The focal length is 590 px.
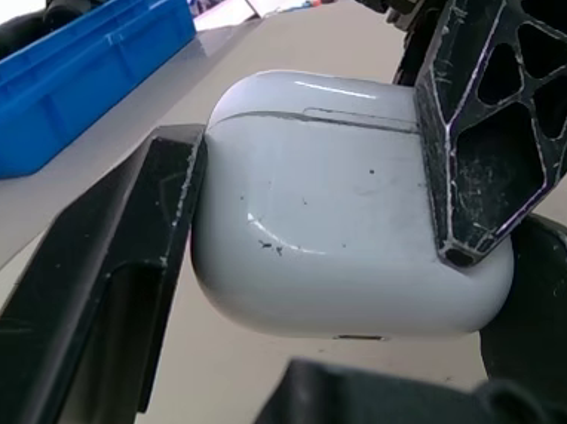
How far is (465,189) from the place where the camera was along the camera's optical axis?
0.255ft

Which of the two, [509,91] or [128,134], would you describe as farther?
[128,134]

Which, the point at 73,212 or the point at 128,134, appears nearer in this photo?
the point at 73,212

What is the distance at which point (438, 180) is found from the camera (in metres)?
0.079

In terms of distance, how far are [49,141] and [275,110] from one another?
1.449ft

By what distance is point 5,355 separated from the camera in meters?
0.066

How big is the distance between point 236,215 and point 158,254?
0.57 inches

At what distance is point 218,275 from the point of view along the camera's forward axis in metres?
0.078

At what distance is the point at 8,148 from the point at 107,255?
438 mm

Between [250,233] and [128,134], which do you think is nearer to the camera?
[250,233]

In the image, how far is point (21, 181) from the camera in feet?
1.528

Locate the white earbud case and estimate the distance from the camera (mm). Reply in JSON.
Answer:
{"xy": [319, 240], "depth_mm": 76}

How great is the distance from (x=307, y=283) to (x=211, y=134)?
28 millimetres

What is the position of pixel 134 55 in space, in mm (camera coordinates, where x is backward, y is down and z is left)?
(-584, -158, 150)

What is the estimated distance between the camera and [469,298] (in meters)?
0.078

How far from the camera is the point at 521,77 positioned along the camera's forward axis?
7.9 centimetres

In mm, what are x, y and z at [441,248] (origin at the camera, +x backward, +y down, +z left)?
(-77, 5, -21)

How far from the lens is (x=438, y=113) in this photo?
7.9 centimetres
